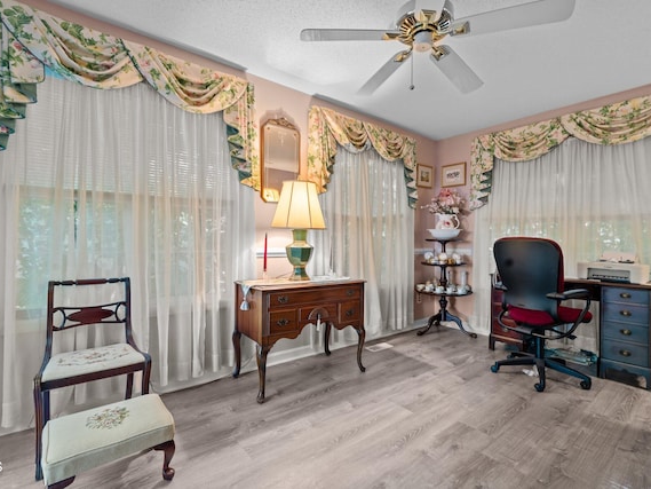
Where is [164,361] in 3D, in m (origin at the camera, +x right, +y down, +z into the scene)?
(-1.10, 0.80, 2.21)

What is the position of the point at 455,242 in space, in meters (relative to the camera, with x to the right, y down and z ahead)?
(1.65, -0.03, 4.03)

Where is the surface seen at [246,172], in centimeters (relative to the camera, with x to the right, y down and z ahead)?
(-62, -57, 254)

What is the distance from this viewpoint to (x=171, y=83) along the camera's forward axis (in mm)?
2183

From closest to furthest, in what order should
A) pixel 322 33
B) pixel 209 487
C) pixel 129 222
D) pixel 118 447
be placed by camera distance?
pixel 118 447
pixel 209 487
pixel 322 33
pixel 129 222

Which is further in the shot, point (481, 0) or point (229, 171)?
point (229, 171)

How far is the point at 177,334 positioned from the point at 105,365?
25.9 inches

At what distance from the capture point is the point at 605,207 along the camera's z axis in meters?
2.90

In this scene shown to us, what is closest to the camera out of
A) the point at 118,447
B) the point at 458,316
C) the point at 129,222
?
the point at 118,447

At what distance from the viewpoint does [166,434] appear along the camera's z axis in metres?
1.31

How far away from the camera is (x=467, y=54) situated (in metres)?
2.26

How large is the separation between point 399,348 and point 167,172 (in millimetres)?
2584

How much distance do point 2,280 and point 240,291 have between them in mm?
1315

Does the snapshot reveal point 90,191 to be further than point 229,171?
No

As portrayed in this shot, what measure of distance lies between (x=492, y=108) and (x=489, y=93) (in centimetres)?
37

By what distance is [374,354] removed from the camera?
304 centimetres

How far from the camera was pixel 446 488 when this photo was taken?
4.59 ft

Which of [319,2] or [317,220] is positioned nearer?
[319,2]

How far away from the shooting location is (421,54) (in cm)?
225

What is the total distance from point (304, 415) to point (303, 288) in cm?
81

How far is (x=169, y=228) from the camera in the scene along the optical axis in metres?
2.25

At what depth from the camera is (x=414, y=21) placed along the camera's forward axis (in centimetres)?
172

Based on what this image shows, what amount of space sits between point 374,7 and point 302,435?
8.01ft
